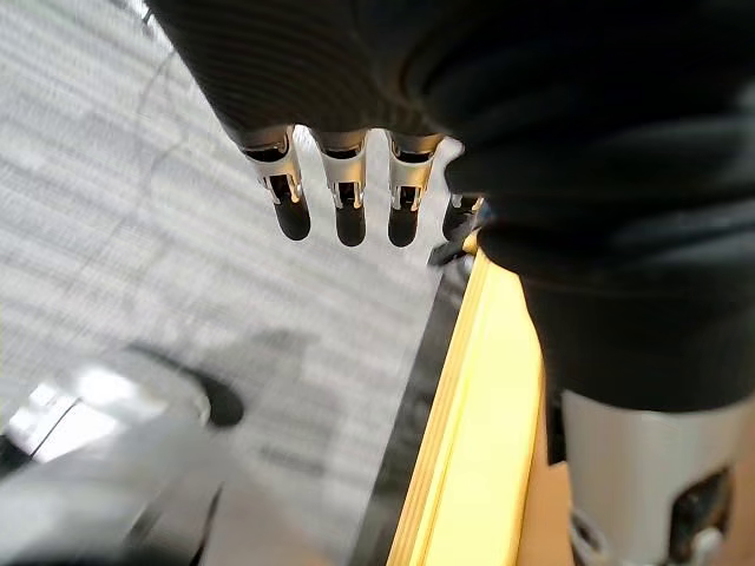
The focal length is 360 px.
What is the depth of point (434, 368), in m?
0.717
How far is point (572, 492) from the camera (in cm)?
7.0
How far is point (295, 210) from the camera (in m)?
0.163
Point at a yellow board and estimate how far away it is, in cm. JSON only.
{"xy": [463, 512], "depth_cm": 46.0}
